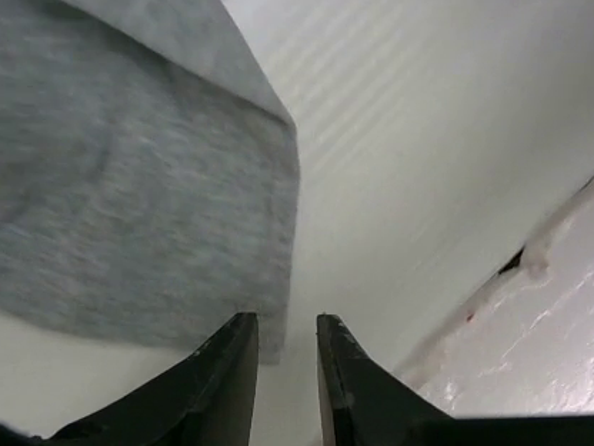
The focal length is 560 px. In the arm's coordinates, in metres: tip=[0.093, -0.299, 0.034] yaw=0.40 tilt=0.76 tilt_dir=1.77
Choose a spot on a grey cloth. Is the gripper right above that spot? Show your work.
Grey cloth: at (76, 150)
Where the gripper would land: (272, 308)
Offset right in the picture ≈ -0.053 m
Offset up in the picture ≈ 0.046 m
Picture right, in the arm's axes = (cos(yaw), sin(yaw)) = (cos(0.40), sin(0.40)) = (0.921, 0.389)
Picture up, in the arm's axes = (-sin(yaw), cos(yaw)) = (-0.389, 0.921)
Move = offset right × picture right + offset up × picture up = -0.053 × (0.921, 0.389) + 0.046 × (-0.389, 0.921) = (-0.067, 0.022) m
Goal = tip + move = (0.093, -0.299) + (-0.067, 0.022) = (0.026, -0.277) m
Length of the move = √((-0.067)² + 0.022²) = 0.071 m
Lined up (within 0.02 m)? 0.071 ≥ 0.02, so no
